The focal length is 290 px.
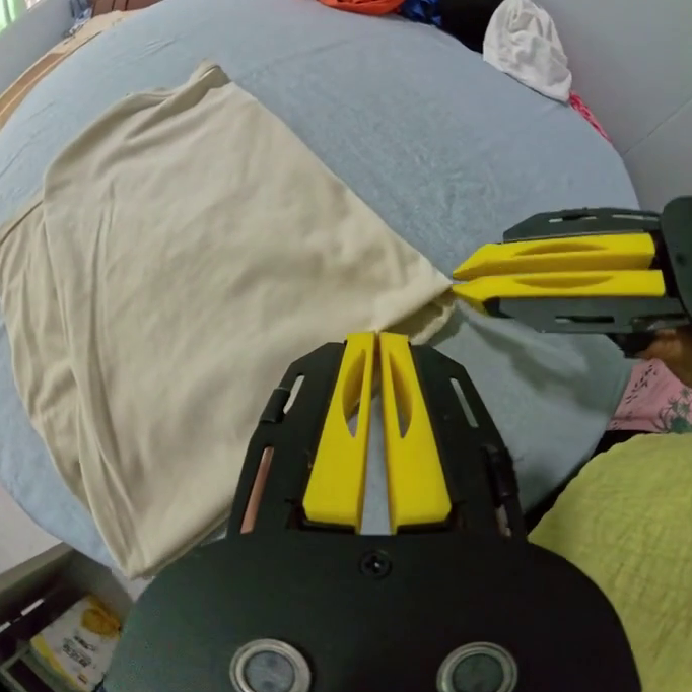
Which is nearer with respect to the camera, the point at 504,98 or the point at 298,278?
the point at 298,278

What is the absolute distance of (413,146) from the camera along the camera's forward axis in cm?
23.9

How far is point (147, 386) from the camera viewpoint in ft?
0.540

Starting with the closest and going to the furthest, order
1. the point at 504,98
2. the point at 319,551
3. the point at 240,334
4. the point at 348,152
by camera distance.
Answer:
the point at 319,551 → the point at 240,334 → the point at 348,152 → the point at 504,98

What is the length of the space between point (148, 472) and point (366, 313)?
0.605ft

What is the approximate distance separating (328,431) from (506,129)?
425 mm

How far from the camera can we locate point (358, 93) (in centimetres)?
25.0

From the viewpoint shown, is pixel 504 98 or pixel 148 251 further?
pixel 504 98

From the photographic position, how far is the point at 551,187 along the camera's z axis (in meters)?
0.260

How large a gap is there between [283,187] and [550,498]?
1.147ft

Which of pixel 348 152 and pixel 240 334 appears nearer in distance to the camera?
pixel 240 334

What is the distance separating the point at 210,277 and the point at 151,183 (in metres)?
0.119

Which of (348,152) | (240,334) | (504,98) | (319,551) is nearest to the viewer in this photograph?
(319,551)

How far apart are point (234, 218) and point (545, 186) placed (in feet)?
1.126

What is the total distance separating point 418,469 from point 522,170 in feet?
1.170

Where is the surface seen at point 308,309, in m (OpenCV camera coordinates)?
(-0.025, -0.024, 0.190)

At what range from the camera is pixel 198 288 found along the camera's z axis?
0.182 m

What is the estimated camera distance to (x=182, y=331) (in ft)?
0.576

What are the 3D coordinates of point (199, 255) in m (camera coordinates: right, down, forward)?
(-0.106, -0.064, 0.185)

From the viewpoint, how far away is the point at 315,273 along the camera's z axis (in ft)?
0.642

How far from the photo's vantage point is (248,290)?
0.611 feet

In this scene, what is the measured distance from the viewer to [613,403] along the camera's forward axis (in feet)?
0.711

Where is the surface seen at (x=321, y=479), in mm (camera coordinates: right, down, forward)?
(-7, 33, 67)
